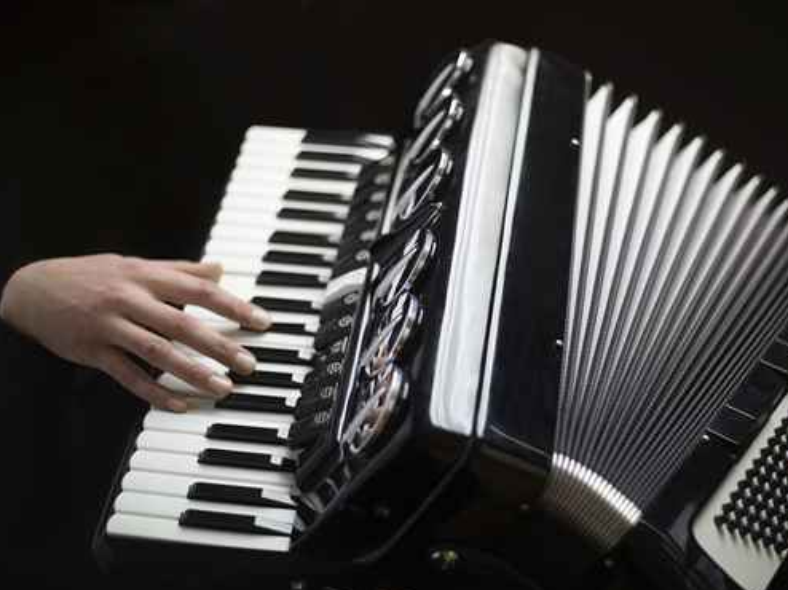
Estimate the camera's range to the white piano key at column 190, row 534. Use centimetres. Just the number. 118.3
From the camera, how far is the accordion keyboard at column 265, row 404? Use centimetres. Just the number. 125.6
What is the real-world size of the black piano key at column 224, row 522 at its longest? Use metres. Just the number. 0.083
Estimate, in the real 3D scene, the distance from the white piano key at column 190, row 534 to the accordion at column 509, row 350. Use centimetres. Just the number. 28.0
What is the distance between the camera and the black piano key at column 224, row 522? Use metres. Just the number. 1.185
